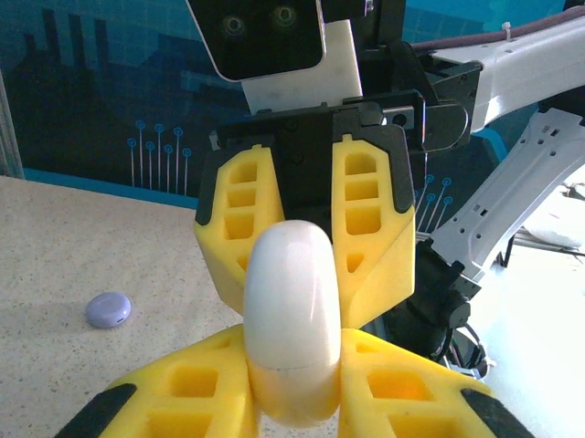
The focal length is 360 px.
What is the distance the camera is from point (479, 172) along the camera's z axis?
2.265 feet

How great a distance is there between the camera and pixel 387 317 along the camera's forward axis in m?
0.464

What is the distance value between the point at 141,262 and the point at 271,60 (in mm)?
482

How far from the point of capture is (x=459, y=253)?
1.285 ft

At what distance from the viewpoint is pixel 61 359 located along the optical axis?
0.384 metres

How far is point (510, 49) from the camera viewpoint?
262mm

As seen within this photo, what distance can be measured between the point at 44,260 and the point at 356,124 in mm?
542

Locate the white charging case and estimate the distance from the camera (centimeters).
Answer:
[292,301], 6.8 centimeters

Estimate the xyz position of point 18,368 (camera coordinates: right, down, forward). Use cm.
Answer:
(-28.6, 15.7, 36.8)

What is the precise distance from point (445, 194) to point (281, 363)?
0.724 m

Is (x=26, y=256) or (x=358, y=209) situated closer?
(x=358, y=209)

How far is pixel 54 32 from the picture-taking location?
0.606m

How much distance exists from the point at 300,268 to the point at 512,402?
50.7 cm

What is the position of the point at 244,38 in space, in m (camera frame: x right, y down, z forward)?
(-0.017, -0.063, 0.124)

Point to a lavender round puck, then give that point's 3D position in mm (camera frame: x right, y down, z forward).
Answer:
(109, 311), at (-221, 113, 427)

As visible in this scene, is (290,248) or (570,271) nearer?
(290,248)

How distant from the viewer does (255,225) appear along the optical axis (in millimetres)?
114

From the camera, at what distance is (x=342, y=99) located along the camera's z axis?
0.161 m

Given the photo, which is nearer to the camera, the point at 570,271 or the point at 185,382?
the point at 185,382
